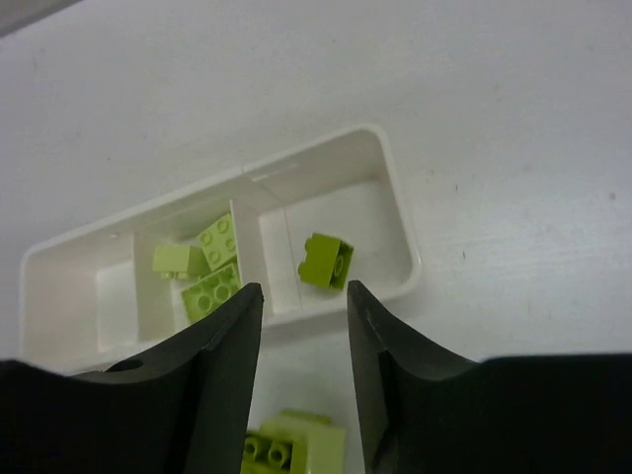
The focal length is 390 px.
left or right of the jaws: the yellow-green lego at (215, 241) left
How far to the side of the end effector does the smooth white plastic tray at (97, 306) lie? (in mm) 185 to the left
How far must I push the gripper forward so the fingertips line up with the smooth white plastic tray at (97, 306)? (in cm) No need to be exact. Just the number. 9
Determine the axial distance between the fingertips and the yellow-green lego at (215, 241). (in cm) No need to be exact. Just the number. 10
